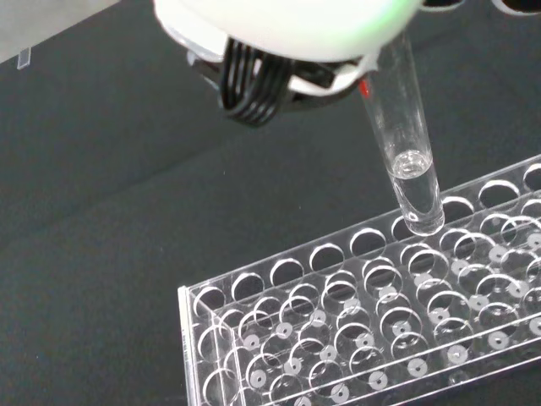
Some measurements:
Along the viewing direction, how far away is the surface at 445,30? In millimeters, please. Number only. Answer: 443
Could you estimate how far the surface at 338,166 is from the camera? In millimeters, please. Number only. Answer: 403
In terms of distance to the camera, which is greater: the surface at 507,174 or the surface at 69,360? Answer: surface at 69,360
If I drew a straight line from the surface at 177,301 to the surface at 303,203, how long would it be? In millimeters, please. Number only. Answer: 120
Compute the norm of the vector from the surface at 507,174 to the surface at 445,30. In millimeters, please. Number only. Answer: 217
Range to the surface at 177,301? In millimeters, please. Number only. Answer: 386
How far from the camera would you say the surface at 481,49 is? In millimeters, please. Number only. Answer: 417
